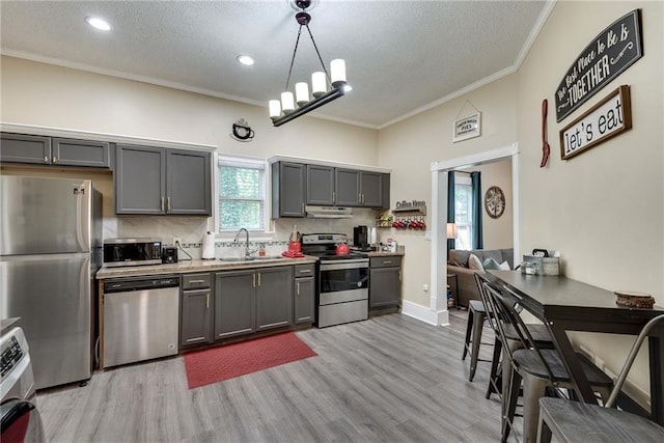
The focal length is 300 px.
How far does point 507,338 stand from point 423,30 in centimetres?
263

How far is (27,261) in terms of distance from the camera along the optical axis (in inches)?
93.8

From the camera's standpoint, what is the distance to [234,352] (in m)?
3.25

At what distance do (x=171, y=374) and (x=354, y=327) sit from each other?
2.20m

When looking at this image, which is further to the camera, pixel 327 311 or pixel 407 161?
pixel 407 161

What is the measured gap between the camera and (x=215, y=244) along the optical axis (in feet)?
12.7

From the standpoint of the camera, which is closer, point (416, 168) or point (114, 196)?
point (114, 196)

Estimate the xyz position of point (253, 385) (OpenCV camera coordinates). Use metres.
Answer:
(-0.68, 1.43, 2.60)

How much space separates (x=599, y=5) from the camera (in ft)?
5.82

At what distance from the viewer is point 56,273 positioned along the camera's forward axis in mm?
2482

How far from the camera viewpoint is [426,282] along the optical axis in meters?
4.33

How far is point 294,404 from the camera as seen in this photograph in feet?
7.66

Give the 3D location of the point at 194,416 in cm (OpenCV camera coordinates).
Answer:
(-100, 142, 217)

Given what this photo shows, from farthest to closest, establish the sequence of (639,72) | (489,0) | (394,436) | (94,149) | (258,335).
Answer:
(258,335), (94,149), (489,0), (394,436), (639,72)

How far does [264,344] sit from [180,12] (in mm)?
3338

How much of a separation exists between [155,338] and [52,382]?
0.77m

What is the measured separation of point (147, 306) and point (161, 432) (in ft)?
4.30

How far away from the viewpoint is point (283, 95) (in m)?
2.64

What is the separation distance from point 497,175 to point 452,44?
4661 mm

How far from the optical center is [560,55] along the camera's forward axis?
2.26 metres

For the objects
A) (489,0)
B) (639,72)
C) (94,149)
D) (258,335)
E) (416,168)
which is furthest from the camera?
(416,168)

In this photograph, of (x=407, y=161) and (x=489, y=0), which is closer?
(x=489, y=0)

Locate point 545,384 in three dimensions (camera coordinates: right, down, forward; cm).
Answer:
(107, 81, 149)
